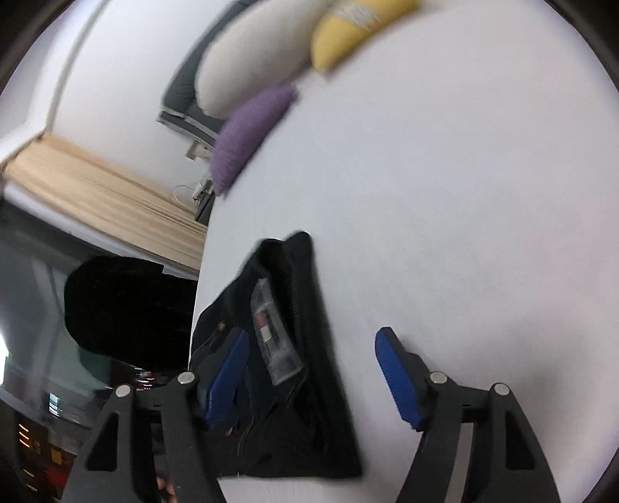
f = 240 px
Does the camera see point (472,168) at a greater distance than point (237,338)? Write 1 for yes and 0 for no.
1
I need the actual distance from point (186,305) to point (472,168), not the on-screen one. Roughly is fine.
roughly 1.28 meters
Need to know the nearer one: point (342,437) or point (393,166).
point (342,437)
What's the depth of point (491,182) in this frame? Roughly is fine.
roughly 0.13 meters
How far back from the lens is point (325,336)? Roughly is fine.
roughly 0.21 meters
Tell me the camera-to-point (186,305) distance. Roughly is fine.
roughly 1.12 meters
